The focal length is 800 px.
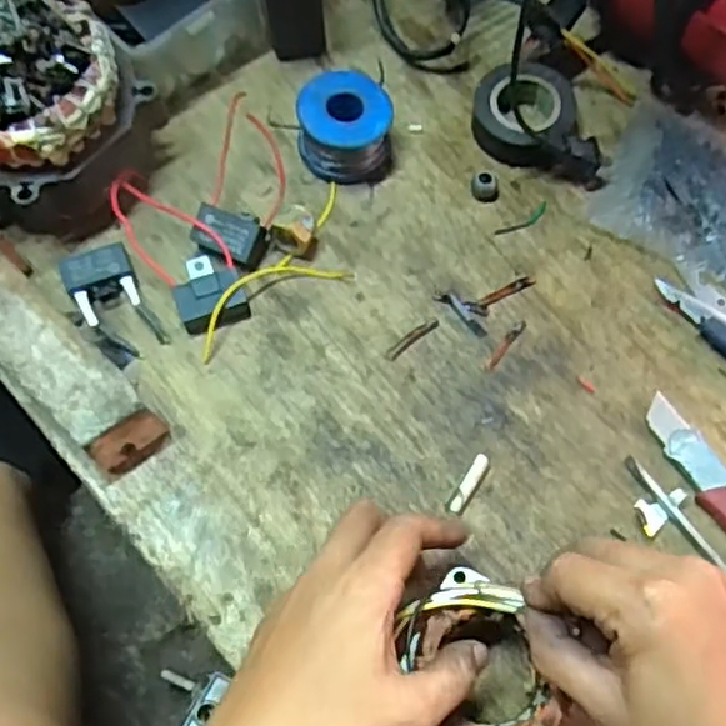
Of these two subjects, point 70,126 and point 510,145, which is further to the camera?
point 510,145

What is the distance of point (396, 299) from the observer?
461 mm

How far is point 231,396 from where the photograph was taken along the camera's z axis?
443 millimetres

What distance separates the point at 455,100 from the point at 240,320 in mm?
196

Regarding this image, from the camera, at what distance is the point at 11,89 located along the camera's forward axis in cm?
43.0

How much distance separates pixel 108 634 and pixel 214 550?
0.379 meters

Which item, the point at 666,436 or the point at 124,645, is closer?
the point at 666,436

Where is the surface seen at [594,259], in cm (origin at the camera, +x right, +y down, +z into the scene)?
(13.4, -5.9, 46.8)

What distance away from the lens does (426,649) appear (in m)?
0.337

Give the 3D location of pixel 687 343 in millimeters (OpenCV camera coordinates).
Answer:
(182, -11, 442)

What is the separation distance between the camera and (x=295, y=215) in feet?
1.526

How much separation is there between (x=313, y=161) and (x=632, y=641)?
1.115 feet

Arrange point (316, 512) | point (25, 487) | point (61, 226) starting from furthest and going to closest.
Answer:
point (25, 487) > point (61, 226) > point (316, 512)

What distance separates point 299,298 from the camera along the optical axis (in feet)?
1.531

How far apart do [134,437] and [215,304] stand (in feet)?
0.277

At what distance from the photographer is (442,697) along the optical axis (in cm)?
29.4

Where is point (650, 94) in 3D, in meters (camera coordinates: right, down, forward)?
(0.179, -0.164, 0.513)

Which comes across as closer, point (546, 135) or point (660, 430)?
point (660, 430)

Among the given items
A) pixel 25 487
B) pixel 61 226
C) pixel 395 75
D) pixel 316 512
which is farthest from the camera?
pixel 25 487

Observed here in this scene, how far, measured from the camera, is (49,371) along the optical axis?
1.352 feet

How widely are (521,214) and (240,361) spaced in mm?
185

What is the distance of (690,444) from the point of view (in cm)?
40.9

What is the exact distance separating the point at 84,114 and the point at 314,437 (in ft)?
0.656
